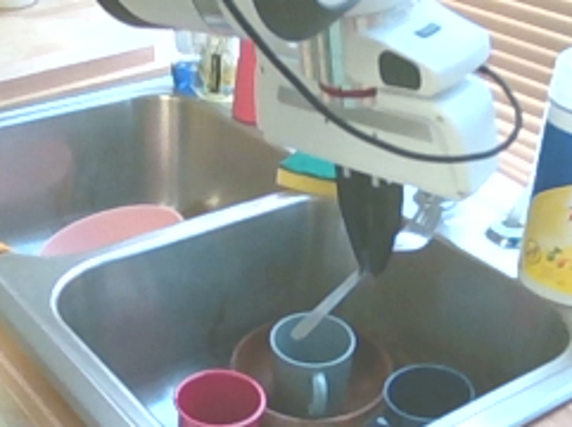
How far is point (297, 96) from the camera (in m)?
0.700
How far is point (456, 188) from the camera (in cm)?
63.3
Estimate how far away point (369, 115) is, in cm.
65.8
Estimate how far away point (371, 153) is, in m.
0.673
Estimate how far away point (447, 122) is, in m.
0.600
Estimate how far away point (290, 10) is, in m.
0.512
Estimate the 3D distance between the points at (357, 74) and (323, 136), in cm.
9.0
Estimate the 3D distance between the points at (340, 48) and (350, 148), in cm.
9.2
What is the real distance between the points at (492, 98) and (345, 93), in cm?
9.8
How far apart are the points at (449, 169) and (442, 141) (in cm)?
2.0
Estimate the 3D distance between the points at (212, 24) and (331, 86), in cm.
12.6
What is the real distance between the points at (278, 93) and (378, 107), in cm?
9.6
